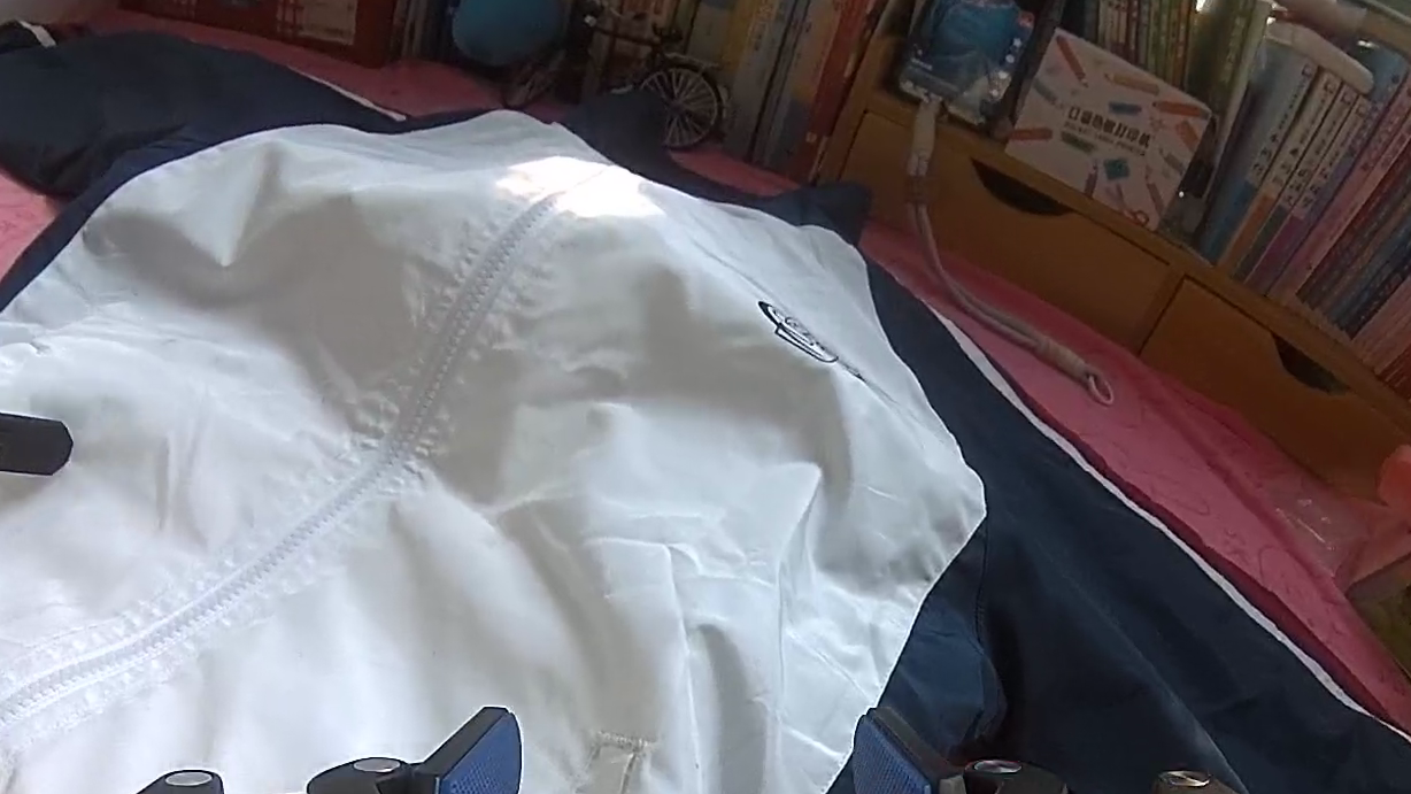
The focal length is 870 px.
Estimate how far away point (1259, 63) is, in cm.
41.9
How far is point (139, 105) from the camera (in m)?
0.387
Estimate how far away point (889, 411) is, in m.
0.280
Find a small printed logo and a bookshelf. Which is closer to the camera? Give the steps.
Small printed logo: pixel (788, 324), depth ≈ 28.6 cm
Bookshelf: pixel (1025, 226), depth ≈ 51.1 cm
Depths: 28.6 < 51.1
Closer: small printed logo
